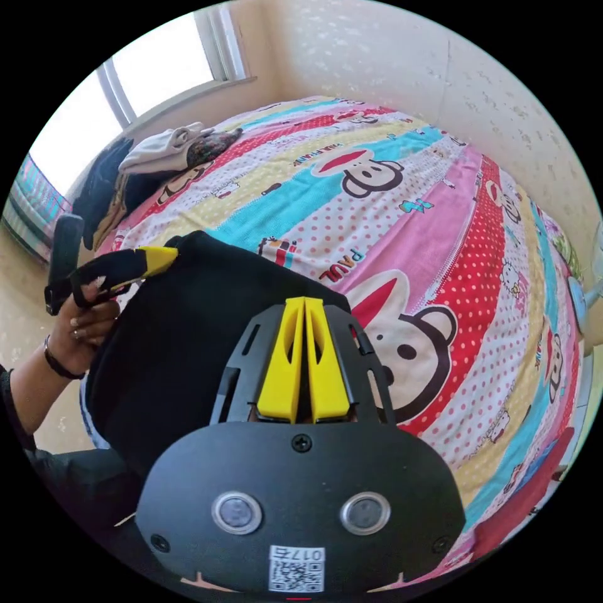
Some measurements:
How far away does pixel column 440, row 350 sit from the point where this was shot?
Close to 16.3 centimetres.
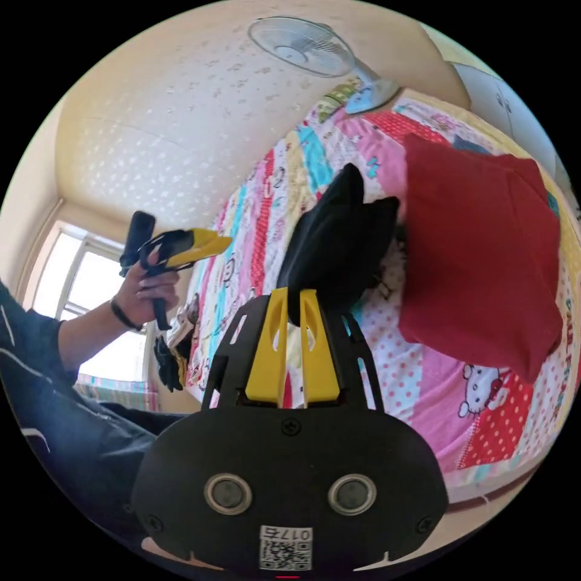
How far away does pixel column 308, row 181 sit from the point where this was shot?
Close to 51.4 centimetres.
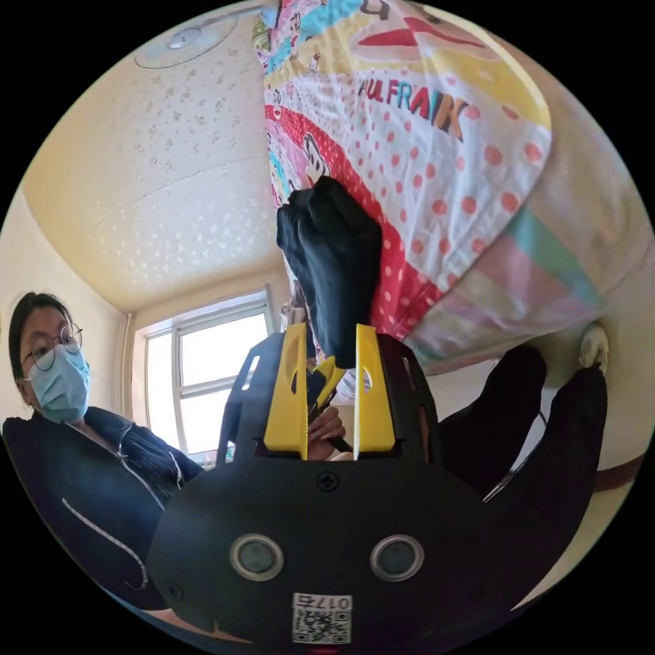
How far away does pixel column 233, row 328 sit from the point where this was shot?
Close to 209.2 centimetres.
